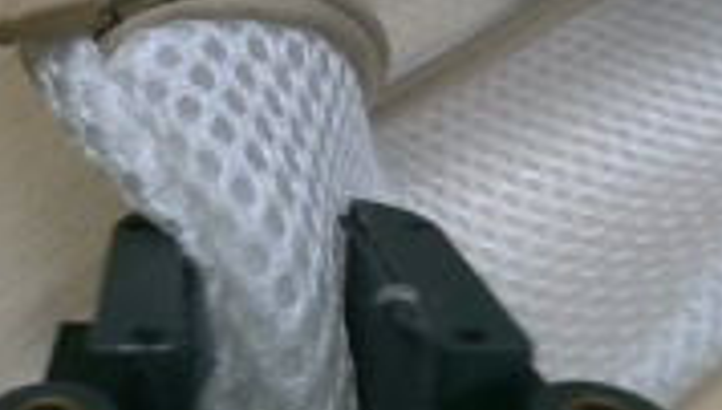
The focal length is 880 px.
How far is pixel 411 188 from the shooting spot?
0.137 m

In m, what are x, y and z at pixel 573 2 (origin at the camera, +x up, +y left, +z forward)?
(0.037, -0.037, 0.168)

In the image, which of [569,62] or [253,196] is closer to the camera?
[253,196]

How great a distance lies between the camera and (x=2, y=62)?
142 millimetres

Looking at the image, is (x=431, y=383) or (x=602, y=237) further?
(x=602, y=237)

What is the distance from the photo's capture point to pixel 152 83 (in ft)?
0.301

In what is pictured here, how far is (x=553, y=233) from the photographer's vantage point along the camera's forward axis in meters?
0.139

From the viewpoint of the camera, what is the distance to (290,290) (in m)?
0.090

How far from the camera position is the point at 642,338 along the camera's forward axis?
0.435 ft

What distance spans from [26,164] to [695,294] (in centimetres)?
10.3

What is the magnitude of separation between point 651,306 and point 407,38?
0.186 feet

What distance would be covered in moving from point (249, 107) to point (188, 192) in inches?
0.49

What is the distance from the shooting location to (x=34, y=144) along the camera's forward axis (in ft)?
0.448

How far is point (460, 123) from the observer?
0.483 ft

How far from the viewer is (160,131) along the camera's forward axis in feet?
0.298

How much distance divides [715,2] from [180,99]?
12.1cm

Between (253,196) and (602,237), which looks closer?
(253,196)

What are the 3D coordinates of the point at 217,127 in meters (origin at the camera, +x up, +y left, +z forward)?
(0.008, 0.016, 0.093)

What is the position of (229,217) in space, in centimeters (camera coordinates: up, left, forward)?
(-0.1, 1.4, 8.9)

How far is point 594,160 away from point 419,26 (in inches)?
1.41
